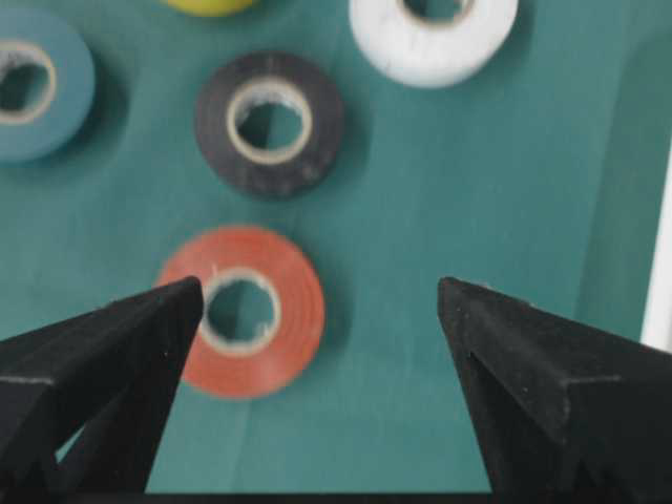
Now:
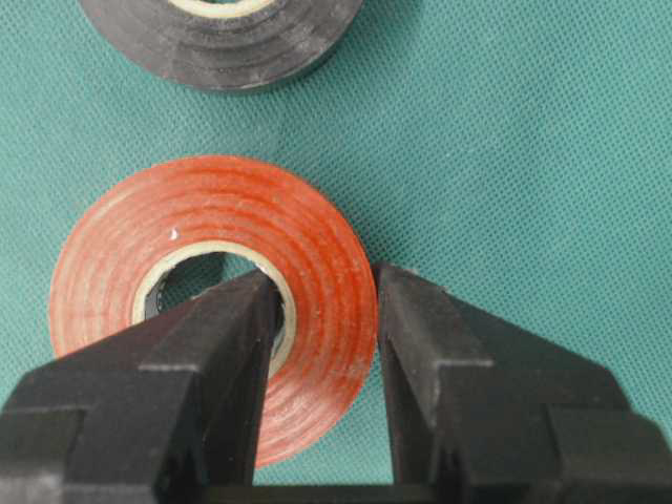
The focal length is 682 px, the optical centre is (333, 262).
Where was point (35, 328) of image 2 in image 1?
hidden
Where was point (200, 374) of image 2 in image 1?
on the gripper
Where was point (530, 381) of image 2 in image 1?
on the gripper
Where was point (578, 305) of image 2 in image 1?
hidden
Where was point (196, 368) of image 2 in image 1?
on the gripper
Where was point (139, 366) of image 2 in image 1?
on the gripper
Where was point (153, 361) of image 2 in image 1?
on the gripper
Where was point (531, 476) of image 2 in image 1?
on the gripper
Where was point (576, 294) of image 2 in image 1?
hidden
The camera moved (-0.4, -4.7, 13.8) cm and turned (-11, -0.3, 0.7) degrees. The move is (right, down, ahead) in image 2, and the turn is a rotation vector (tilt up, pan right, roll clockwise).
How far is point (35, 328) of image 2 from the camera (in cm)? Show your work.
In image 1: hidden, so can't triangulate
Depth by eye ≈ 16.6 cm
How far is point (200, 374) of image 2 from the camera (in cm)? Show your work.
In image 1: it moves with the camera, so can't triangulate
Depth by eye ≈ 9.0 cm
